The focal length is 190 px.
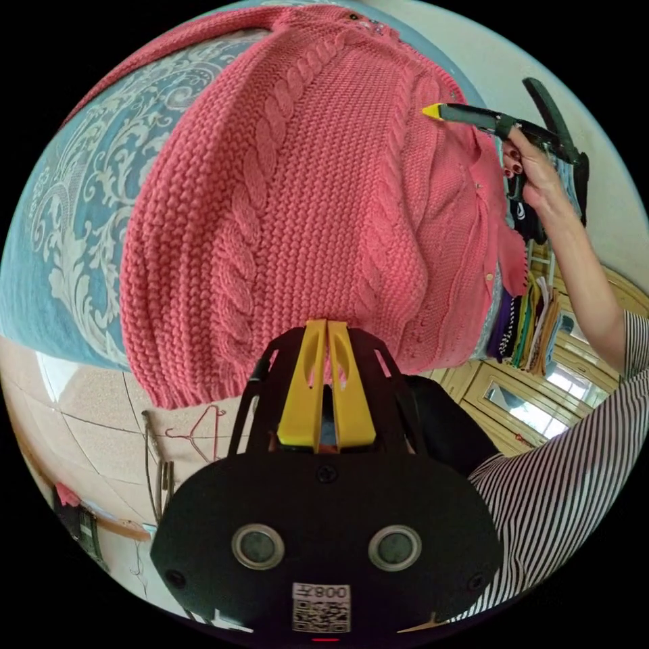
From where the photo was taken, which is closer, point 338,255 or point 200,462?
point 338,255

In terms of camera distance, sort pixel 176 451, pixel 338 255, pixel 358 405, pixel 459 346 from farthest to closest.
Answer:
pixel 176 451, pixel 459 346, pixel 338 255, pixel 358 405

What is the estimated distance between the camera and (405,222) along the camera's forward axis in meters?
0.152

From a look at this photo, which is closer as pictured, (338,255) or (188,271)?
(188,271)

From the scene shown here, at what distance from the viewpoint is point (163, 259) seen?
0.082 metres

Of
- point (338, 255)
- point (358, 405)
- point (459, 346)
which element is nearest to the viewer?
point (358, 405)

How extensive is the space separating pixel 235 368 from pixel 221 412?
752mm

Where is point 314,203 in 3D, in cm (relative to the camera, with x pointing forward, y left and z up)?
(12.3, 1.0, 9.4)

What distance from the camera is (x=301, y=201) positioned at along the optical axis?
120 mm

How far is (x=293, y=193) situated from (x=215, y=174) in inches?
2.20

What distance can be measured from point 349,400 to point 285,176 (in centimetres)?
14.6

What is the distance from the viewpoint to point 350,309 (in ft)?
0.554

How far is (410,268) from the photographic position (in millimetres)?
167

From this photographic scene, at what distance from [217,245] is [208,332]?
5.7cm

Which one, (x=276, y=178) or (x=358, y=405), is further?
(x=276, y=178)

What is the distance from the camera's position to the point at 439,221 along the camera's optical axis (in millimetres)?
196

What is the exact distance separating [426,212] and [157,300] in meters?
0.266

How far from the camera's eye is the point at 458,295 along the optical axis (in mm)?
275

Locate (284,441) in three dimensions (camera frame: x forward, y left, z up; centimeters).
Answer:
(6.1, 1.6, -4.0)

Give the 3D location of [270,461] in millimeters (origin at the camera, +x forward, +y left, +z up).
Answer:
(50, 18, -41)

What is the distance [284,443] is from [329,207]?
0.153 meters

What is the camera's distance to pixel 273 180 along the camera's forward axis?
10.4cm

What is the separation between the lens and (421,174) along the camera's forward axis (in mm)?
157
